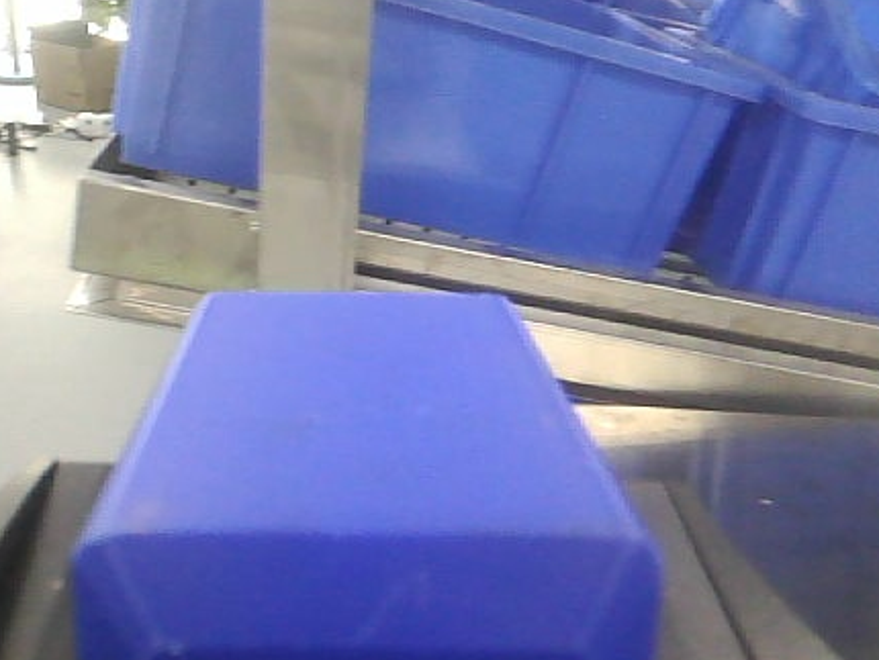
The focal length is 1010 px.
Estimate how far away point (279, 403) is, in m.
0.097
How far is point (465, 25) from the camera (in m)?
0.696
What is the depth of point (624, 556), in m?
0.073
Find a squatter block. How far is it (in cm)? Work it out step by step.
Location: (354, 491)
Edges: (74, 574), (659, 574)
Apparent size = 659 − 74 = 585 px
True size ≈ 4.3 cm
Depth = focal length × true size / apparent size = 1010 × 4.3 / 585 = 7.4 cm
